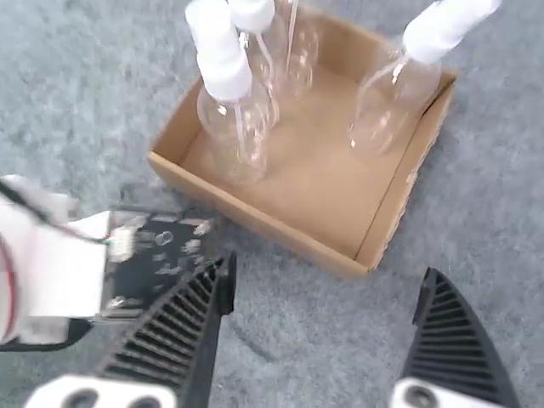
(1) How far apart are the spot at pixel x=275, y=65 and the spot at pixel x=507, y=326 in real space, point to point? (in cm) Reply in plain English.
Solution: The distance from the spot at pixel x=275, y=65 to the spot at pixel x=507, y=326 is 24.3cm.
(2) How much distance lies between the spot at pixel x=308, y=74 and the spot at pixel x=412, y=98, point to point? (in cm) Reply in plain English.
Solution: Between the spot at pixel x=308, y=74 and the spot at pixel x=412, y=98, the distance is 10.6cm.
(3) Please tell me the depth of the spot at pixel x=55, y=285 as seen from the camera. (in cm) Reply in plain English.
Solution: The range from the camera to the spot at pixel x=55, y=285 is 14.9cm.
(4) The spot at pixel x=412, y=98: less than 13cm from camera? Return a boolean.
Solution: False
(5) Which of these two is further from the camera: the spot at pixel x=308, y=74, the spot at pixel x=317, y=347? Reply in plain English.
Solution: Of the spot at pixel x=308, y=74 and the spot at pixel x=317, y=347, the more remote from the camera is the spot at pixel x=308, y=74.
(6) Let me know the depth of the spot at pixel x=275, y=65. (in cm) Reply in plain English.
Solution: The spot at pixel x=275, y=65 appears at a camera distance of 26.3cm.
(7) what's the real distance the spot at pixel x=317, y=347 to the spot at pixel x=380, y=333
(in cm) Reply in plain English.
Solution: The 3D distance between the spot at pixel x=317, y=347 and the spot at pixel x=380, y=333 comes to 4.5cm.
(8) what depth is the spot at pixel x=507, y=326 at
(in cm) Reply in plain English.
Solution: From the lens, the spot at pixel x=507, y=326 is about 27.0cm away.
